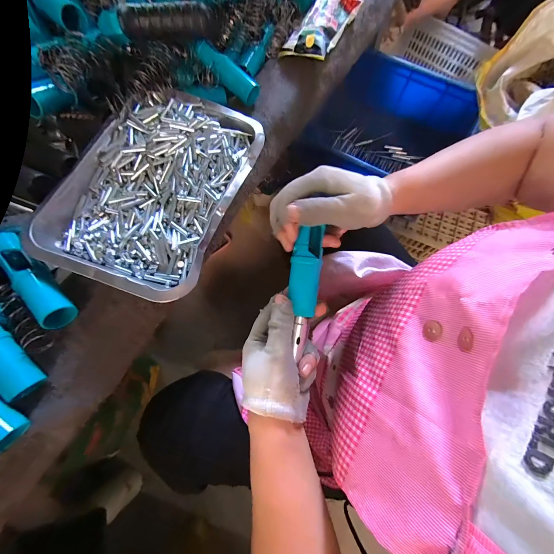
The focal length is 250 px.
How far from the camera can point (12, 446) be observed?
0.739 feet

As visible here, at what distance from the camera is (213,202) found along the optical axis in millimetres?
297

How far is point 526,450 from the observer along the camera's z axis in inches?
5.20

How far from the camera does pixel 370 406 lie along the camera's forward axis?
211 millimetres

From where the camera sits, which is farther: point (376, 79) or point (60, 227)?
point (376, 79)

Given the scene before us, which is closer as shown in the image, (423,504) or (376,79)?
(423,504)

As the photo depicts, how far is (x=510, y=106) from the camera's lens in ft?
1.562

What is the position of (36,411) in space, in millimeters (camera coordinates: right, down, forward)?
(-225, 126, 238)

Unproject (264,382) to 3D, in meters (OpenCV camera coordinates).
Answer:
(-0.011, 0.091, 0.219)

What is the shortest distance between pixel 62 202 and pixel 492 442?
1.356ft

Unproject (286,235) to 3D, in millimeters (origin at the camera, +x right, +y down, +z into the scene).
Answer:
(9, -41, 246)

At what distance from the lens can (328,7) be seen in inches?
15.98

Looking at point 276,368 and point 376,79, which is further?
point 376,79

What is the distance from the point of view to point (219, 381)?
18.67 inches

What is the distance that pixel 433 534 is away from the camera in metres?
0.144

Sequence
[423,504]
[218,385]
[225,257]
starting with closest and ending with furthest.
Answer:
[423,504] → [218,385] → [225,257]

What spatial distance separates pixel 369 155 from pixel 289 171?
315 millimetres

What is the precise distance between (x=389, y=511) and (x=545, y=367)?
0.130 meters

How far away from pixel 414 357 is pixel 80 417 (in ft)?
1.084

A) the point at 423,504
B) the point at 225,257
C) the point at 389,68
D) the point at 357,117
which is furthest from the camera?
the point at 225,257

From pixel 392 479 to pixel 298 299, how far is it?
0.148m

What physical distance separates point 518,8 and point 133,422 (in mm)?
1750

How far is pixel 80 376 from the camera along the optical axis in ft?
0.839
